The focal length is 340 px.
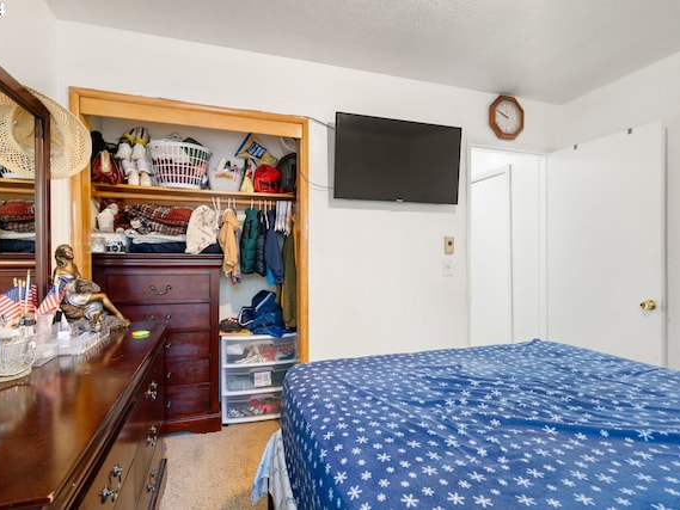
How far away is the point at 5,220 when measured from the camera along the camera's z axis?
1.23 metres

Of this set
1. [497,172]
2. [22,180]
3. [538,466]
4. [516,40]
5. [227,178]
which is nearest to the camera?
[538,466]

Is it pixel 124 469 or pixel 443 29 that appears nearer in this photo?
pixel 124 469

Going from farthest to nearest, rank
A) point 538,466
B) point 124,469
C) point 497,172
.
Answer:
point 497,172, point 124,469, point 538,466

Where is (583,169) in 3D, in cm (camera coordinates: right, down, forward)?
(186, -66, 266)

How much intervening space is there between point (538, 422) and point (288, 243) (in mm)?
1925

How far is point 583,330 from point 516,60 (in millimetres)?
2019

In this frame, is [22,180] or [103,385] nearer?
[103,385]

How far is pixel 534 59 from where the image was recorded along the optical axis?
2282 mm

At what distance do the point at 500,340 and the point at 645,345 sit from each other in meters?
1.26

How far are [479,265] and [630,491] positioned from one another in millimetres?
3228

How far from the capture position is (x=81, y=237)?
6.17 ft

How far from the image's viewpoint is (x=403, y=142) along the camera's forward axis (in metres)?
2.43

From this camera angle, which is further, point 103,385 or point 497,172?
point 497,172

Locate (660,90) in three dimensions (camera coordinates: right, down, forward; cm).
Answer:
(213, -110, 233)

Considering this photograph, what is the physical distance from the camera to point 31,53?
1.58 meters

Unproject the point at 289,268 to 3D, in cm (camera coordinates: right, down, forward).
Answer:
(-38, 10, 255)

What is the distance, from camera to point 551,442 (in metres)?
0.90

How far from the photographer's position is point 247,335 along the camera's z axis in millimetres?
2465

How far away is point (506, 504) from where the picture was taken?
26.5 inches

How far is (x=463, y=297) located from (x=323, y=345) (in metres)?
1.16

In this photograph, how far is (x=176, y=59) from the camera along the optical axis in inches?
81.3

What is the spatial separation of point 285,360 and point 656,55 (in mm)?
3242
